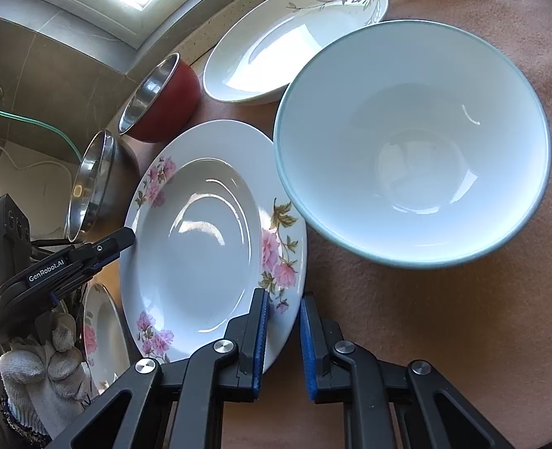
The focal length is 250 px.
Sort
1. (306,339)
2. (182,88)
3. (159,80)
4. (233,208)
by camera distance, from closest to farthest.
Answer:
1. (306,339)
2. (233,208)
3. (182,88)
4. (159,80)

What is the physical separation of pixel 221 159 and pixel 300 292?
0.368ft

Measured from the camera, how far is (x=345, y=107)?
12.9 cm

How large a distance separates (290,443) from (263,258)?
132 mm

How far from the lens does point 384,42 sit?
0.102 meters

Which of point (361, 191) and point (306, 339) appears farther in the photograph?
point (361, 191)

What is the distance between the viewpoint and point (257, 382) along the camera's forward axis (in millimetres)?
67

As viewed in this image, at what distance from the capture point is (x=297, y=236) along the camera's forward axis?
12.1cm

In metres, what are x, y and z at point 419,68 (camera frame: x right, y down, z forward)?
(0.077, -0.085, 0.102)

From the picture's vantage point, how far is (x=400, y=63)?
4.16 inches

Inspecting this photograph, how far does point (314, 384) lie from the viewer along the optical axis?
6.6 centimetres

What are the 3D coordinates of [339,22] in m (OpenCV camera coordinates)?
(0.058, -0.191, 0.178)

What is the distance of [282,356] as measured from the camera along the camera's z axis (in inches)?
5.74

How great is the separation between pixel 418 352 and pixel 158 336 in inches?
7.52

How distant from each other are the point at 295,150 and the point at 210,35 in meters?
0.399

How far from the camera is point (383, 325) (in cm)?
12.0

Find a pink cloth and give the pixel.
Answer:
(444, 344)

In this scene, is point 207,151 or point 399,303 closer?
point 399,303
